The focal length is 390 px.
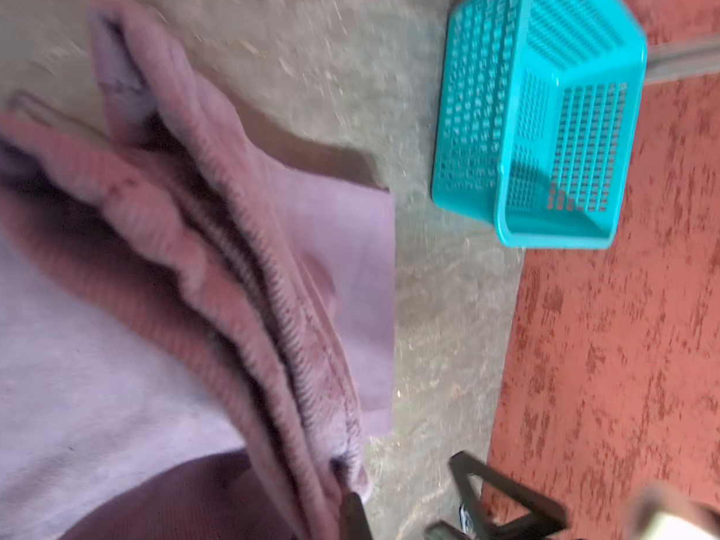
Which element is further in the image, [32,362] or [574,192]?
[574,192]

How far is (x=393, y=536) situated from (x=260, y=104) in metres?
0.507

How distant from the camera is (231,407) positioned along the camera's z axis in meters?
0.073

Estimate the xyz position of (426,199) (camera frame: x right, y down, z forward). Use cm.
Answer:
(7.3, -7.5, 46.4)

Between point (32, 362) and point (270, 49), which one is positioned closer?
point (32, 362)

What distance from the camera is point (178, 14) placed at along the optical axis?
25.6 cm

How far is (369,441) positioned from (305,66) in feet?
1.201

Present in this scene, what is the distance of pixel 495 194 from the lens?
1.247 feet

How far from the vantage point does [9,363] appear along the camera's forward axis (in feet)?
0.681

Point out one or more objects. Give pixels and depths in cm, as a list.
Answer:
- ribbed hem (319, 511): 7.6 cm
- teal basket (542, 99): 61.6 cm

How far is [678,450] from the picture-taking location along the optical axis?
571 millimetres

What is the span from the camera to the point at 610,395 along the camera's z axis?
63.2cm

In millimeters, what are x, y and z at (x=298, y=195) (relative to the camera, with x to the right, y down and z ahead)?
(-51, -56, 318)

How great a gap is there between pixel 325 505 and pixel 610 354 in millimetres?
686

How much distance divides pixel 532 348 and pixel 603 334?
0.368ft

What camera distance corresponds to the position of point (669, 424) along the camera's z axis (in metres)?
0.579

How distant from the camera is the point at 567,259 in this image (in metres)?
0.692

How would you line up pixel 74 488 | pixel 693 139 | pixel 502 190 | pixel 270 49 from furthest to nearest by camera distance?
pixel 693 139 → pixel 502 190 → pixel 270 49 → pixel 74 488
